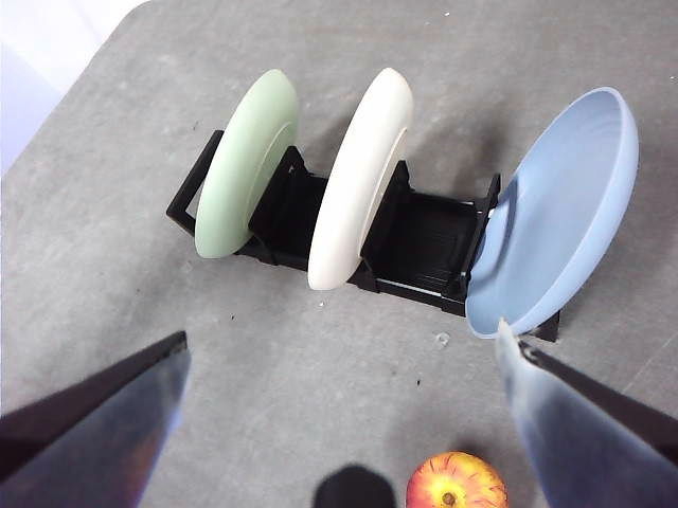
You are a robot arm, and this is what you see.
Input: Tell me the gap between the fingertips and the apple. A rough figure will do. Reply in plain English.
Output: My estimate: 243 mm.
